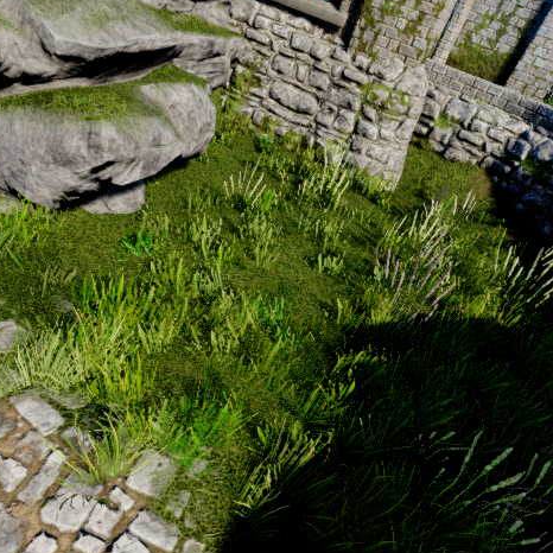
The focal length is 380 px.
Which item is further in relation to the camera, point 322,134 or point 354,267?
point 322,134

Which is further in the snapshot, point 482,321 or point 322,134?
point 322,134

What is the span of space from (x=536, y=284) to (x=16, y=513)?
29.1 feet

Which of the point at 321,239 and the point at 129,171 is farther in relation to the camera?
the point at 321,239

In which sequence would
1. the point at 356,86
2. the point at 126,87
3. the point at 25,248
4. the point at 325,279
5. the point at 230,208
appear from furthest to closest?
the point at 356,86 > the point at 230,208 > the point at 325,279 > the point at 126,87 > the point at 25,248

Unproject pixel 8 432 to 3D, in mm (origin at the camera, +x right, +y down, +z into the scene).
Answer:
(-2056, 1206, 2768)

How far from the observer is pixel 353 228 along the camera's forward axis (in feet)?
24.9

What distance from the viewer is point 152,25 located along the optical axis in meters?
5.15

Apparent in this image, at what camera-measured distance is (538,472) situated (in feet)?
12.9

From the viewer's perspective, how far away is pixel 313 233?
23.1ft

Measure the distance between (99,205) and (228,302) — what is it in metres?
2.64

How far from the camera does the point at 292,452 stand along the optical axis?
3113 mm

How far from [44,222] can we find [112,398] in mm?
3344

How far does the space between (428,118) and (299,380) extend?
824 centimetres

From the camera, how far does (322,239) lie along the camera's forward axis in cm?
695

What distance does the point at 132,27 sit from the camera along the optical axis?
4834 mm

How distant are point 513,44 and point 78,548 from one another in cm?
1319

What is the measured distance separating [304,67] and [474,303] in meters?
6.56

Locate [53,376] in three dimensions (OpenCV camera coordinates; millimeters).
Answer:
(-1825, 833, 3009)

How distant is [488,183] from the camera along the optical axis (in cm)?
937

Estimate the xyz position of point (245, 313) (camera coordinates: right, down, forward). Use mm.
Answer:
(-396, 490, 4714)

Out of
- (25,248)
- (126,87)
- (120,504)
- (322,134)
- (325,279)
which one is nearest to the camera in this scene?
(120,504)

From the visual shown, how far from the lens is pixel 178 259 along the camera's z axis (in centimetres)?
536
